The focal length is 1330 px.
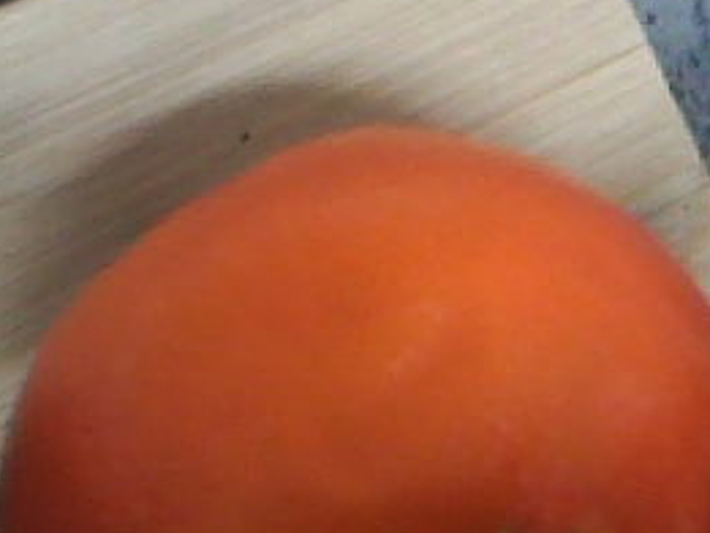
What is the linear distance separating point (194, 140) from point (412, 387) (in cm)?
5.5

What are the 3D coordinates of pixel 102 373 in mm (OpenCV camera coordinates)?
(-21, 9, 113)

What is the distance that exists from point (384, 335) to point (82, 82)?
2.27 inches

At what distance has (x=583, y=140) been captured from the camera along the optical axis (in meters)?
0.157

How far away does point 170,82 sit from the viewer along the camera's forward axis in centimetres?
14.8

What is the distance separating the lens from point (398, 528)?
0.332 feet

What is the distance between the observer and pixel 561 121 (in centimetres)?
15.6

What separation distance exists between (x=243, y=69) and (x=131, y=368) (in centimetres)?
4.9

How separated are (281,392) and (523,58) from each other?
0.066 m

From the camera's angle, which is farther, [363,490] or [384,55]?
[384,55]

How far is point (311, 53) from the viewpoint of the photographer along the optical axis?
0.493 ft

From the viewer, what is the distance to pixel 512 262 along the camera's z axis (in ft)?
0.363

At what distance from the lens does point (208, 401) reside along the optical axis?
0.106 meters

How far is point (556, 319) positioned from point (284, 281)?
0.073 feet

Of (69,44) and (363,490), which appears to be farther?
(69,44)

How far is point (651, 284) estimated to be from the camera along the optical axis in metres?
0.115

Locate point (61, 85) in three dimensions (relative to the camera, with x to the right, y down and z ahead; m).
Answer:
(-0.032, -0.020, 0.146)

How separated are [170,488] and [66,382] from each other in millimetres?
17

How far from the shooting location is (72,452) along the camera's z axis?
0.110 meters

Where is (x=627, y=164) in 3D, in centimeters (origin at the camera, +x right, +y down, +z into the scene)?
(3.2, -1.2, 15.8)
